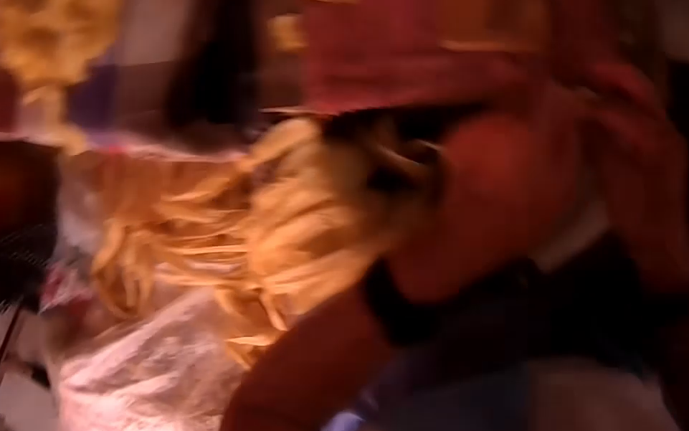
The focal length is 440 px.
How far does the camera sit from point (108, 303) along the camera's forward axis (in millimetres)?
692

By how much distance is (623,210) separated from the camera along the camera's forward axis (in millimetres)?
239

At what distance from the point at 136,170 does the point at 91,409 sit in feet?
1.546

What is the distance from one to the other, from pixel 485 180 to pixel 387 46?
17.7 cm

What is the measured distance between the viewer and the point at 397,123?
433mm

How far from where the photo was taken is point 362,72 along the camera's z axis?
1.219 feet

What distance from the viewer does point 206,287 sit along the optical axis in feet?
2.240

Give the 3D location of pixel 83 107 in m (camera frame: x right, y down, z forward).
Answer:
(-0.235, -0.101, 0.339)

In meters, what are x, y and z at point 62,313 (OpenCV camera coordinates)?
(-0.610, 0.198, 0.795)

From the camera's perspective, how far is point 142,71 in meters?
0.357

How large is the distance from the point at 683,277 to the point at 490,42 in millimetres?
239

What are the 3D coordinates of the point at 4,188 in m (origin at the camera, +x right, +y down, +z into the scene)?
(-0.776, -0.079, 0.786)

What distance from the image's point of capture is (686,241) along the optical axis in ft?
0.755

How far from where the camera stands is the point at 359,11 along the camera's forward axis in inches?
14.40

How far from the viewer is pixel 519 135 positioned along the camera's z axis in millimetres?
240
